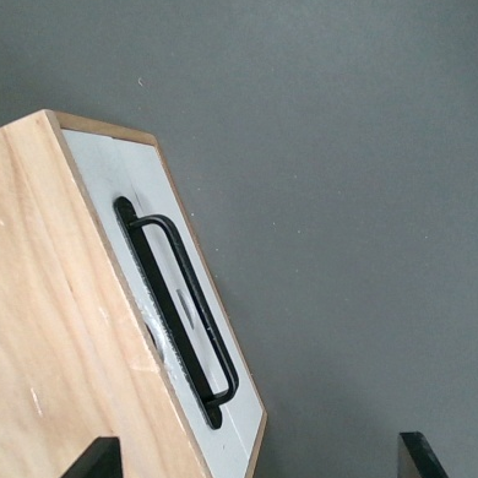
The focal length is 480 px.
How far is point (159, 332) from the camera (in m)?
0.367
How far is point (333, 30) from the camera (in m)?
0.478
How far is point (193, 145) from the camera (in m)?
0.512
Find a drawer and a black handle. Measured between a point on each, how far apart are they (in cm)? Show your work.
Drawer: pixel (38, 341), depth ≈ 34.3 cm
Black handle: pixel (134, 224), depth ≈ 36.7 cm
Offset across the image ≈ 10.7 cm
Depth offset = 36.7 − 34.3 = 2.4 cm
Distance = √(offset across the image² + depth offset²) = √(10.7² + 2.4²) = 11.0 cm
